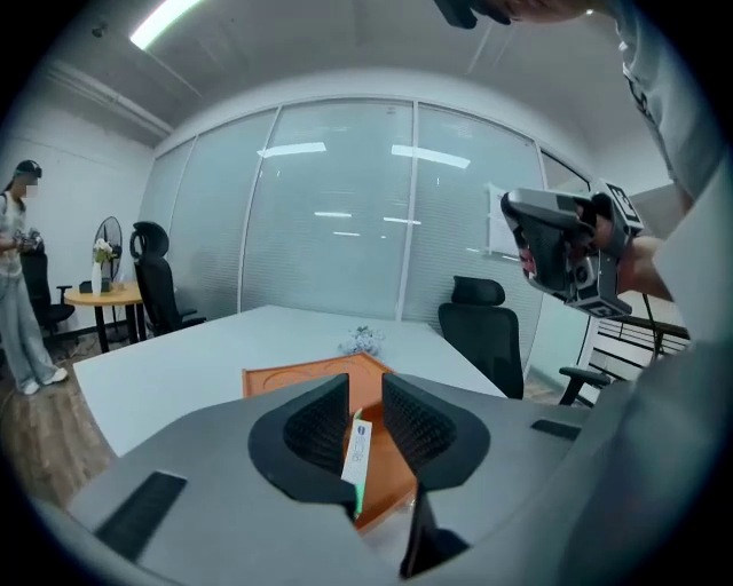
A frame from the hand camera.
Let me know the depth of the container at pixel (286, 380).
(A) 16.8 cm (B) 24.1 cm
B

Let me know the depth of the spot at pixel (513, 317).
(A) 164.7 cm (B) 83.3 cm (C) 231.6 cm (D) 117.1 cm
B

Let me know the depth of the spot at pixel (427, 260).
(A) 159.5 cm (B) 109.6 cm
B

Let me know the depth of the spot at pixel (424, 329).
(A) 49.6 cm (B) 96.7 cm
B

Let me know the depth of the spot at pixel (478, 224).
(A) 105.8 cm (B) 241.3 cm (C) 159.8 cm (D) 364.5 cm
A

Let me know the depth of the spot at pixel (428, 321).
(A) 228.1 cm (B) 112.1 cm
B

